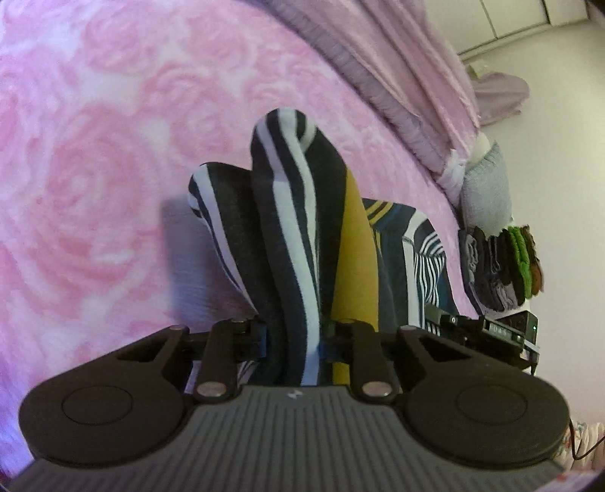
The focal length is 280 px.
<question>Give the 3D distance separating the striped sweater located at <299, 242> and the surface at <208, 52>. Use mm. No need to be exact. Number only.</question>
<answer>263</answer>
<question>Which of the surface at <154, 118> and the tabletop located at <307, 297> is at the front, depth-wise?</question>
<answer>Tabletop not visible</answer>
<question>At what distance from the camera does the surface at <349, 159> appear? Use mm. No need to be exact. Number only.</question>
<answer>412</answer>
<question>Check whether the camera can see a pink bedspread.</question>
<answer>Yes</answer>
<question>What's the distance to the surface at <487, 280> from the camera position? Use mm. No need to be exact. Number only.</question>
<answer>844</answer>
